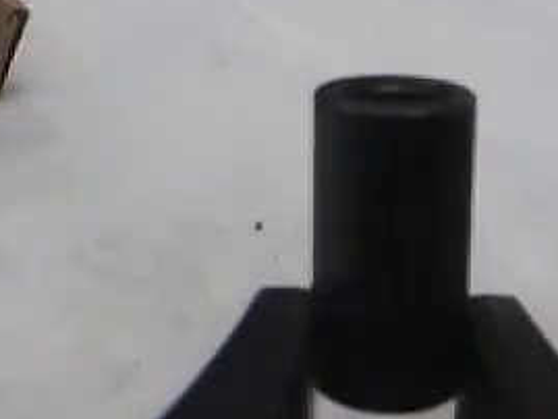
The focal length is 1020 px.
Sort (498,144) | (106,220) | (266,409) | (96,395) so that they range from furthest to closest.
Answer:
(498,144) > (106,220) > (96,395) > (266,409)

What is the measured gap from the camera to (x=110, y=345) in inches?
12.74

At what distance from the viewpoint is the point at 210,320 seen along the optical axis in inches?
13.59

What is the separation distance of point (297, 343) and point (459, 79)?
1.544 ft

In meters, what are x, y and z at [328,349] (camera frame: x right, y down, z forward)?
(0.006, 0.016, 0.120)

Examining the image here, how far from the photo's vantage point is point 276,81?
1.599 feet

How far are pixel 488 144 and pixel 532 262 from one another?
0.090 metres

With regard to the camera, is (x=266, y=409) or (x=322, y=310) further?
(x=322, y=310)

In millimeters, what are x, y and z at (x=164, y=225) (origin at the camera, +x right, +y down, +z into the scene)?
(-41, 5, 376)

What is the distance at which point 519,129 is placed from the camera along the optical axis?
1.751ft

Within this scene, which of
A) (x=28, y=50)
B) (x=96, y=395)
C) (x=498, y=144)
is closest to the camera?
(x=96, y=395)

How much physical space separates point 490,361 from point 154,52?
38.9 cm

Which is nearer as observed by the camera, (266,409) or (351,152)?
(266,409)

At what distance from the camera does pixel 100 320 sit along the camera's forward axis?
0.331 metres

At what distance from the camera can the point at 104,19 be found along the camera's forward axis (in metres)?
0.480

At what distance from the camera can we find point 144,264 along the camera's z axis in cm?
35.7

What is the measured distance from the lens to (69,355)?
1.035 ft

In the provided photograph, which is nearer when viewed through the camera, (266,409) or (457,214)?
(266,409)

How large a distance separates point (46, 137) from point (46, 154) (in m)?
0.011

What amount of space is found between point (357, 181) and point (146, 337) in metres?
0.226

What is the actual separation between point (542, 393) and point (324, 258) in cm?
3.5

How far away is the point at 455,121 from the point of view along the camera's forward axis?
11.4 cm

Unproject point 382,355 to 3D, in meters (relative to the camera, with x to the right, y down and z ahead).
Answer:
(0.012, 0.016, 0.117)
